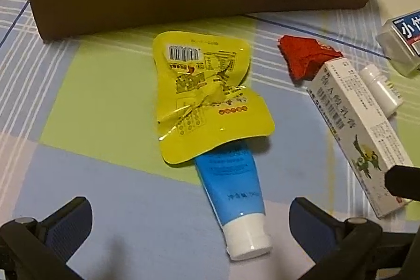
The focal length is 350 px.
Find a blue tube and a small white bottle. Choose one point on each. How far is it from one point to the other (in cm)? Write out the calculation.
Blue tube: pixel (237, 194), depth ≈ 21.6 cm
Small white bottle: pixel (382, 89), depth ≈ 27.7 cm
Difference in the image plane ≈ 15.8 cm
Depth difference = 27.7 - 21.6 = 6.1 cm
Straight-line distance = √(difference in the image plane² + depth difference²) = √(15.8² + 6.1²) = 16.9 cm
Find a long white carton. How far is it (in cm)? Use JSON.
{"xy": [359, 128], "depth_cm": 24.1}
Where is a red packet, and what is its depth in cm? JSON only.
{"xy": [307, 53], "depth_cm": 28.5}
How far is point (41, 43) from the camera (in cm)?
27.9
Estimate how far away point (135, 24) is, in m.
0.296
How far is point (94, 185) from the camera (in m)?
0.229
